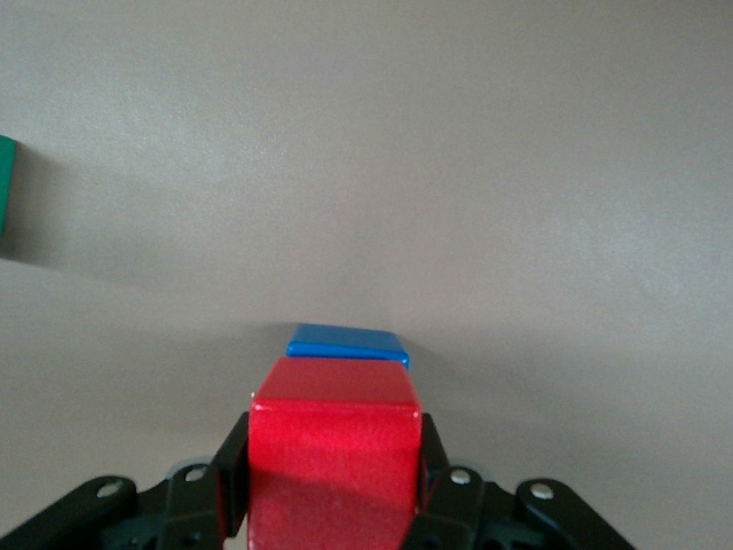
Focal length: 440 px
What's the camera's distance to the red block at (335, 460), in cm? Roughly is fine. 13 cm.
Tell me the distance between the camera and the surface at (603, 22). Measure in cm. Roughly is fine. 22 cm.
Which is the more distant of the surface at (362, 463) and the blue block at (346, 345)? The blue block at (346, 345).
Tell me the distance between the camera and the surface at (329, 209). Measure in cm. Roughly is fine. 22 cm.
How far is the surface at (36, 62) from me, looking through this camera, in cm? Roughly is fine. 21 cm.
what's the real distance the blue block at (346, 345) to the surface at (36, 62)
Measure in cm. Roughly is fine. 20 cm.
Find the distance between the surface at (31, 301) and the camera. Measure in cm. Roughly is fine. 22 cm.
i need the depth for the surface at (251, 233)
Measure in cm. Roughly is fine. 22 cm.
